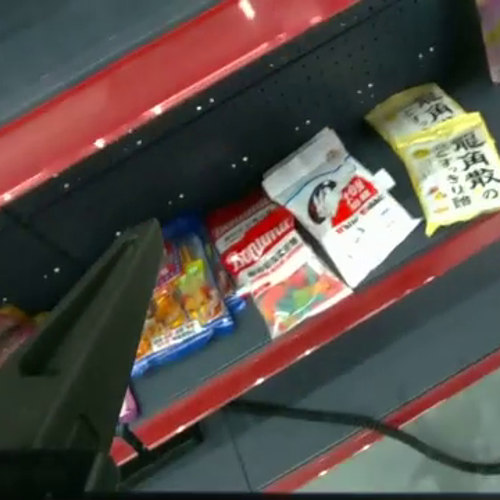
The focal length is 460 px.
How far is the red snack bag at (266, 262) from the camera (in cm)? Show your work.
Actual size ≈ 11.3 cm
Endpoints: (237, 282), (302, 240)
Apparent size = sqrt((302 - 237)^2 + (282 - 240)^2) = 77 px
Depth = focal length * actual size / apparent size = 460 * 11.3 / 77 = 67.5 cm
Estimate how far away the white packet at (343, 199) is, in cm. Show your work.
Actual size ≈ 12.6 cm
Endpoints: (309, 231), (371, 174)
Apparent size = sqrt((371 - 309)^2 + (231 - 174)^2) = 84 px
Depth = focal length * actual size / apparent size = 460 * 12.6 / 84 = 69.0 cm
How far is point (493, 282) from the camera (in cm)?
99.8
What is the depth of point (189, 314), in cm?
65.8
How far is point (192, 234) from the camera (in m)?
0.742
